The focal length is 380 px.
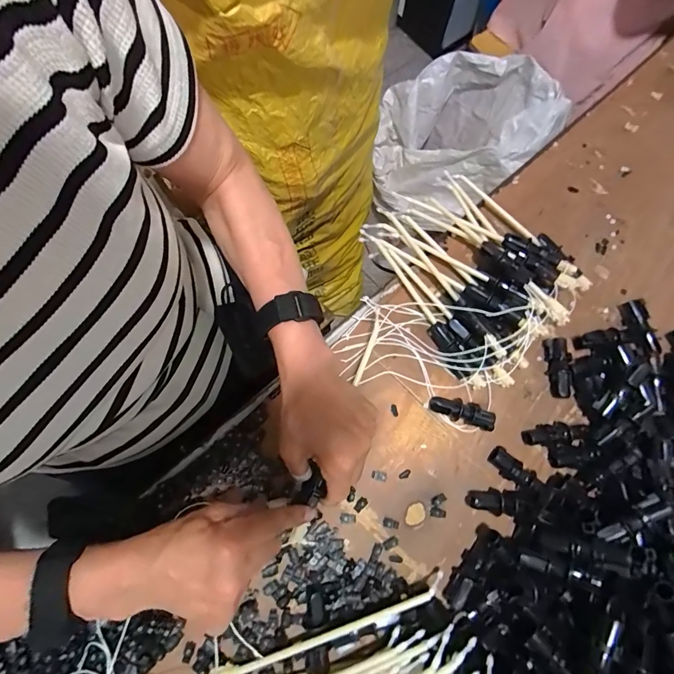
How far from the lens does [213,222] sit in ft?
1.091

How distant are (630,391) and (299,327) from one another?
343mm

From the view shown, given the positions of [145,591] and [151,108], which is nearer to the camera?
[151,108]

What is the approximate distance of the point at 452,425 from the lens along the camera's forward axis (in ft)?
1.332

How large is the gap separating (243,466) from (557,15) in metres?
0.906

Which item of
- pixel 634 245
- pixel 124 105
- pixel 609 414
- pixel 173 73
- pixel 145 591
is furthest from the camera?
pixel 634 245

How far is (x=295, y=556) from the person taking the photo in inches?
14.29

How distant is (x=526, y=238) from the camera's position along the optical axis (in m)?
0.445

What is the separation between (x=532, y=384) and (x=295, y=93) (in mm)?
437

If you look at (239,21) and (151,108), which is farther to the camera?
(239,21)

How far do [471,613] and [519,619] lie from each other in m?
0.041

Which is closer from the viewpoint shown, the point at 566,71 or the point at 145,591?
the point at 145,591

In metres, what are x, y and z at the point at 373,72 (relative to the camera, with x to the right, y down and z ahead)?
(0.052, -0.379, 0.537)

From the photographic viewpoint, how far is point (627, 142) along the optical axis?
51.3 cm

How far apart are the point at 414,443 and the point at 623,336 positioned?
0.882 ft

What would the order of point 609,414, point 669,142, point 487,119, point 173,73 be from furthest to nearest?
point 487,119 > point 669,142 > point 609,414 > point 173,73

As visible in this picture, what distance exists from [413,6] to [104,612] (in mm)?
1722

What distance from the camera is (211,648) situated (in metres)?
0.337

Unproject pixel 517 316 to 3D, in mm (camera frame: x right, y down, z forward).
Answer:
(193, -22, 404)

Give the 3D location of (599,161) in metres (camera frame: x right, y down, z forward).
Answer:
(0.351, -0.235, 0.503)

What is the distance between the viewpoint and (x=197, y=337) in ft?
1.240

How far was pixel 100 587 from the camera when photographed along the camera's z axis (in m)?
0.251

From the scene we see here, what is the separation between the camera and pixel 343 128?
22.34 inches
